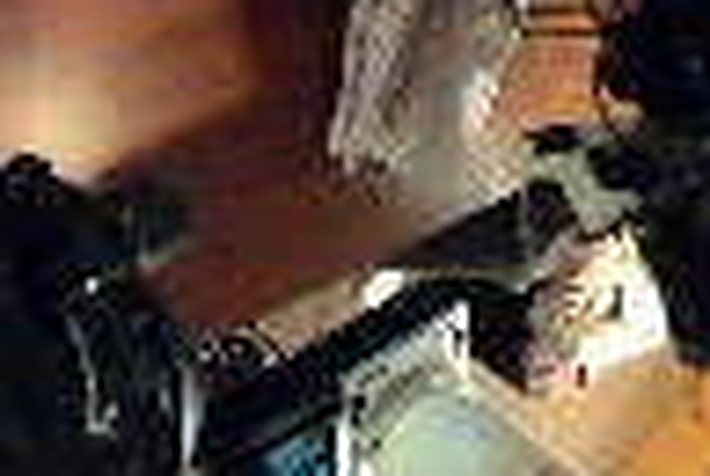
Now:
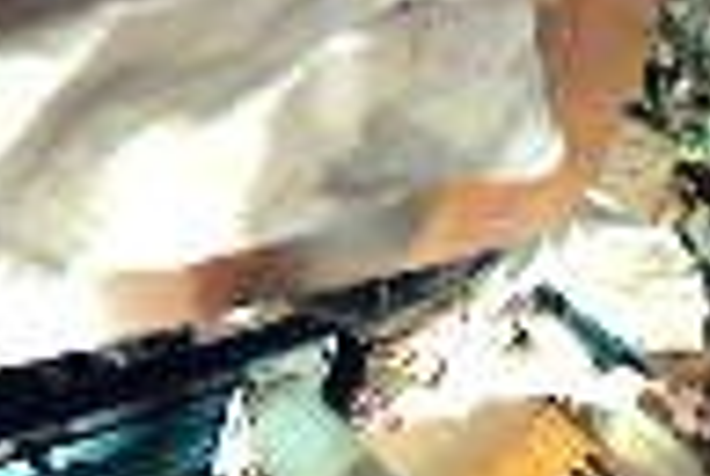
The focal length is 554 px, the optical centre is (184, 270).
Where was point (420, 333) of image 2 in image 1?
[586, 262]
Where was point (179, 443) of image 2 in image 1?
out of view
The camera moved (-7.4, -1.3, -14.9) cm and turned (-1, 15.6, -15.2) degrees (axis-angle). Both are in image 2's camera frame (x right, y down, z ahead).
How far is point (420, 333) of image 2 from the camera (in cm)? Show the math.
Match in image 1: (586, 262)
Lens distortion: too large to triangulate
Estimated depth ≈ 100.5 cm
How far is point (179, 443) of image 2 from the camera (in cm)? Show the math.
Match in image 1: out of view, so can't triangulate
Estimated depth ≈ 53.4 cm
